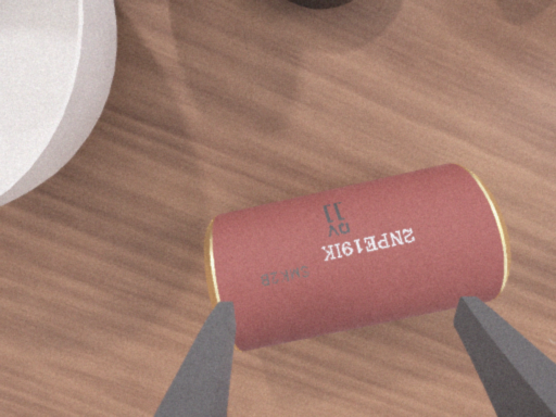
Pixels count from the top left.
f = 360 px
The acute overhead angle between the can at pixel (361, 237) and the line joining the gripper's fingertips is 11 degrees.
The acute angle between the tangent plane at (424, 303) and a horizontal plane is 31 degrees.
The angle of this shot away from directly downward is 12 degrees.
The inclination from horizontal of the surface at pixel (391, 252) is 18 degrees.
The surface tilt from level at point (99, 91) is 81 degrees.
